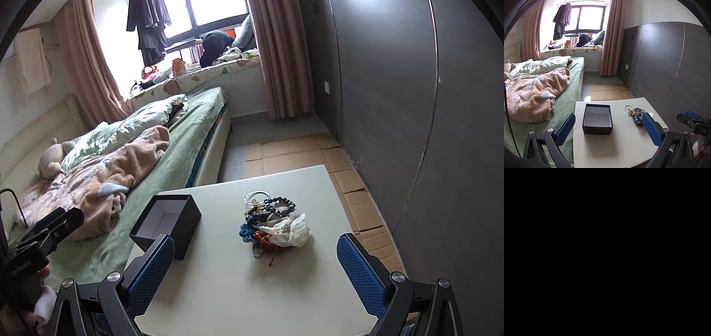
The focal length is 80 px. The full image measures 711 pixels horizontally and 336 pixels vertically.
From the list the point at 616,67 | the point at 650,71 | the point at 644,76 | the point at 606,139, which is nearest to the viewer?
the point at 606,139

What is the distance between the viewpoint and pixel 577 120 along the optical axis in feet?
1.011

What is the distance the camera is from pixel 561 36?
4.997 feet

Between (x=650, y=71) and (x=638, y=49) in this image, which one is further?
(x=638, y=49)

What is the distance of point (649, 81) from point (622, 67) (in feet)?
2.823

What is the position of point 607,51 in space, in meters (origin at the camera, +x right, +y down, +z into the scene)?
(-0.020, -0.787, 1.493)

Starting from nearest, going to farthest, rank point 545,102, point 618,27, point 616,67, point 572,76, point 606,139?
point 606,139
point 545,102
point 572,76
point 618,27
point 616,67

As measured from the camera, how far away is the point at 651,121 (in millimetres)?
83

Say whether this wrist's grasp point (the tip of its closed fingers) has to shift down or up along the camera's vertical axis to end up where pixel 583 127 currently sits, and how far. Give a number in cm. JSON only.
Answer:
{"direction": "down", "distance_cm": 9.2}

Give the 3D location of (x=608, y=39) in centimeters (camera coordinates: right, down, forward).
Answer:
(0.8, -101.3, 135.0)

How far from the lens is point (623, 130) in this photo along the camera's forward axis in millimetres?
294

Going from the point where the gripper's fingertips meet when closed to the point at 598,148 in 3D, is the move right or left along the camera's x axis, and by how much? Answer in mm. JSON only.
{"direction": "left", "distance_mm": 33}

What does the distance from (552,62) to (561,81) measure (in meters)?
0.458

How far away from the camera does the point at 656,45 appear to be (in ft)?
2.265

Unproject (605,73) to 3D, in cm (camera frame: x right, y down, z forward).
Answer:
(-5.7, -37.2, 174.7)

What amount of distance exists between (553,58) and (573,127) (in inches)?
38.40

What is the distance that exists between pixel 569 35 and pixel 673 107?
2.157 meters

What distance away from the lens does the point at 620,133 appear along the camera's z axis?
282 mm

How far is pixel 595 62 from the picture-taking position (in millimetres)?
1716

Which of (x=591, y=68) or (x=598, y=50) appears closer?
(x=598, y=50)

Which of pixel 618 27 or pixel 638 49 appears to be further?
pixel 618 27

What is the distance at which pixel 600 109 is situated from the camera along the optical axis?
343mm

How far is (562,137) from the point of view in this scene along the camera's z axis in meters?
0.065

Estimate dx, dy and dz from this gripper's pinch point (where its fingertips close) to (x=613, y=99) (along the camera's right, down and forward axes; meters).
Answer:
(0.073, 0.109, 1.031)

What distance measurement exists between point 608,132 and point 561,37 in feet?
7.930

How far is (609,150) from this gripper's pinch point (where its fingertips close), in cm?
19.2

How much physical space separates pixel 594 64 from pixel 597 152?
1749 millimetres
